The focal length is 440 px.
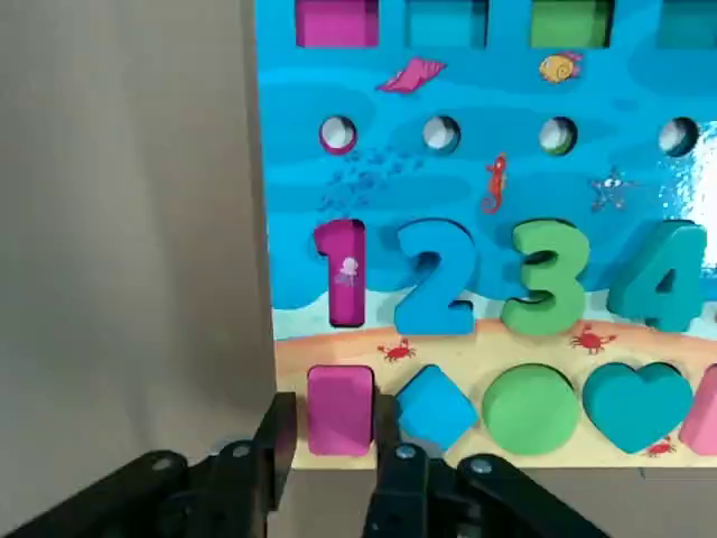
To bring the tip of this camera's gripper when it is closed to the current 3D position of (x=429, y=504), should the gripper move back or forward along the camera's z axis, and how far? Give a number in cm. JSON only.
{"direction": "back", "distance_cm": 6.5}

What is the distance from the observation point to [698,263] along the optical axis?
0.152 m

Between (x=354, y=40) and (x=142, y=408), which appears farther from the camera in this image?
(x=142, y=408)

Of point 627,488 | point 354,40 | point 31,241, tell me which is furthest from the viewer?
point 627,488

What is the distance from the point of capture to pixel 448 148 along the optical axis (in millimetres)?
147

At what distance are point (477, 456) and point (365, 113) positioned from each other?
0.106 meters

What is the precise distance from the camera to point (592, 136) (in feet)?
0.475

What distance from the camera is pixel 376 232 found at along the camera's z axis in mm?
151

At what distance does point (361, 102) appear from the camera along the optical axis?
0.140 meters

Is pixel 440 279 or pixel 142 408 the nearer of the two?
pixel 440 279

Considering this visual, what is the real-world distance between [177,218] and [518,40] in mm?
129

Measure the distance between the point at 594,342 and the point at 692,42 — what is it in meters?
0.106

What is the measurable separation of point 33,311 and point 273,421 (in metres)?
0.110

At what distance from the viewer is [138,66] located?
0.141m

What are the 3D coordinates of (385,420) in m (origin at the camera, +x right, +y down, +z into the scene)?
(0.008, 0.043, 0.128)

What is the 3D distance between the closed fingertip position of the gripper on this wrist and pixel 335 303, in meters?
0.041

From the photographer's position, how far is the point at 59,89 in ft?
0.470

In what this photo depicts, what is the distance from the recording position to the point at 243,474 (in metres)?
0.098

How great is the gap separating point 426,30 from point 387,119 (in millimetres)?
30

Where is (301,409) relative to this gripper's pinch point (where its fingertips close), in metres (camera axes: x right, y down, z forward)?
(-0.014, 0.000, 0.008)

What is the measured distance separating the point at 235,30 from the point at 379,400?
12.9 cm

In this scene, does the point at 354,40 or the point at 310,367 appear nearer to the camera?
the point at 354,40

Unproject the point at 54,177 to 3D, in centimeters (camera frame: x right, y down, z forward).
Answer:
(-10.7, -3.4, 15.1)

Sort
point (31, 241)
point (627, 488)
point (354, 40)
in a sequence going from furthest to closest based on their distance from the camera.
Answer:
point (627, 488) → point (31, 241) → point (354, 40)

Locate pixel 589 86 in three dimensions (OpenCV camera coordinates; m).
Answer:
(0.075, -0.061, 0.140)

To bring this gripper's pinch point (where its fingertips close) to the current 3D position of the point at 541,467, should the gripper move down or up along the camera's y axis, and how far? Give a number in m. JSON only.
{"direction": "down", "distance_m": 0.029}

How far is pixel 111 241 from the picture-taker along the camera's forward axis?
6.20 inches
